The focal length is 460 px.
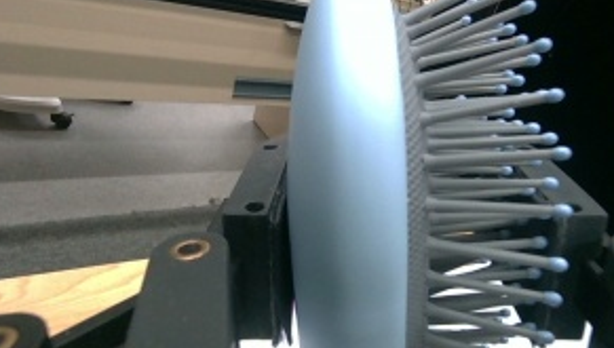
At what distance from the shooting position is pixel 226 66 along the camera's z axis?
134.5cm

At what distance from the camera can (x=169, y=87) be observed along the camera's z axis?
4.325 feet

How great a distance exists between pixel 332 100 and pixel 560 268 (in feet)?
0.156

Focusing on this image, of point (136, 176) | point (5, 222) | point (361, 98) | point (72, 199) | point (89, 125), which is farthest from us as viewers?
point (89, 125)

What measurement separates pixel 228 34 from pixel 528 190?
1.291 metres

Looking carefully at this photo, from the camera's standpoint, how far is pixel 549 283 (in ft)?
0.254

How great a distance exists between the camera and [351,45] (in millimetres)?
70

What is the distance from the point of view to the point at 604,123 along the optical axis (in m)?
1.149

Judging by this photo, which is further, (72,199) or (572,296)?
(72,199)

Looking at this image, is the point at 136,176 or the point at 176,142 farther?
the point at 176,142

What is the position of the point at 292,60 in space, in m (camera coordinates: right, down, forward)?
(-0.044, -0.356, 1.417)

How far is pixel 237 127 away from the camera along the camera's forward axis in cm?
202.0

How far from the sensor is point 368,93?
68 millimetres

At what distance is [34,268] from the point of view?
1.136m

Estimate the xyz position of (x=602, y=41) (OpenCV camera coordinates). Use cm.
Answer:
(78.4, -35.2, 112.9)

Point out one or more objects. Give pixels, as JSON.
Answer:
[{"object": "bristles", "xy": [490, 155]}]

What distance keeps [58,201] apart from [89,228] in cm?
15.0

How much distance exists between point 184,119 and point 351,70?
78.03 inches
